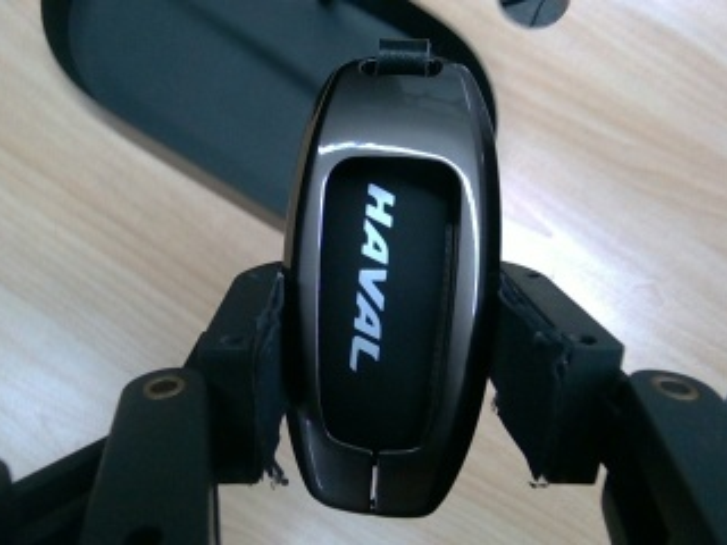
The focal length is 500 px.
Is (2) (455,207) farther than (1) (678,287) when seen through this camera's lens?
No

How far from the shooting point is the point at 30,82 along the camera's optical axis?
1.040ft

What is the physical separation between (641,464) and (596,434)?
0.041 ft

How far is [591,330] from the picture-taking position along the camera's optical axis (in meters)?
0.076

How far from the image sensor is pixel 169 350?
0.314 meters

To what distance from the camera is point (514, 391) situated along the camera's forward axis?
0.087 m

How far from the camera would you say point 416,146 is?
3.49 inches

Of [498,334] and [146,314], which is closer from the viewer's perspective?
[498,334]

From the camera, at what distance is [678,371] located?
0.326m

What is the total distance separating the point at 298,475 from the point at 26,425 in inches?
7.05

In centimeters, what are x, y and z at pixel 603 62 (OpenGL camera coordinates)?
(15.8, 13.9, -33.1)

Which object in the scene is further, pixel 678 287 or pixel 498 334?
pixel 678 287

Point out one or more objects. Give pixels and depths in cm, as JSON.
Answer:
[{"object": "car key fob", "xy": [389, 282], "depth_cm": 9.2}]

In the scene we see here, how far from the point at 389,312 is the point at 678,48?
351 millimetres

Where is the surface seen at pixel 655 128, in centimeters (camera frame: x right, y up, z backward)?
(19.1, 9.5, -33.1)

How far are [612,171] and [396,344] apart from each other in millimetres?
294

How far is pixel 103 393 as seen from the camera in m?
0.311

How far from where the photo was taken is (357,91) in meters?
0.094
